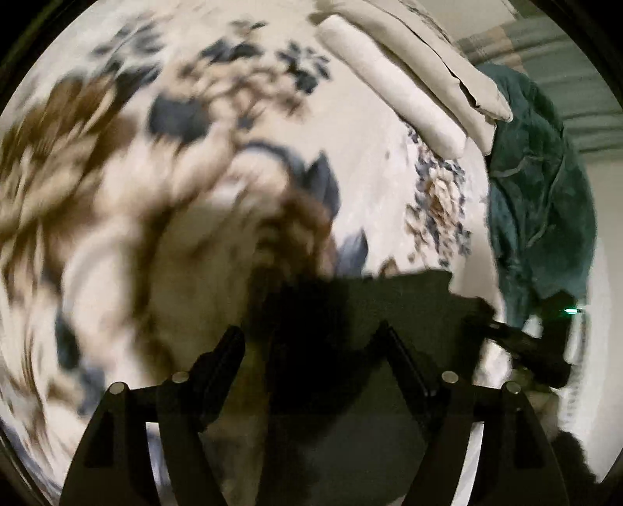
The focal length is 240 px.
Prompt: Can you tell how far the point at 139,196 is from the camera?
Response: Roughly 119 mm.

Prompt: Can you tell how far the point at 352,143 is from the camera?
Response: Roughly 231 mm.

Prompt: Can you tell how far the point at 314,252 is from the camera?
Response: Roughly 193 mm.

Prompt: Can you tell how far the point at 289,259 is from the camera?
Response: Roughly 181 mm.

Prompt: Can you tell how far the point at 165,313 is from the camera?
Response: Roughly 126 mm.

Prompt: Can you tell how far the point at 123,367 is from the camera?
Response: Roughly 105 mm.

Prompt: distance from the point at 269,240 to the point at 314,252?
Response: Approximately 40 mm.

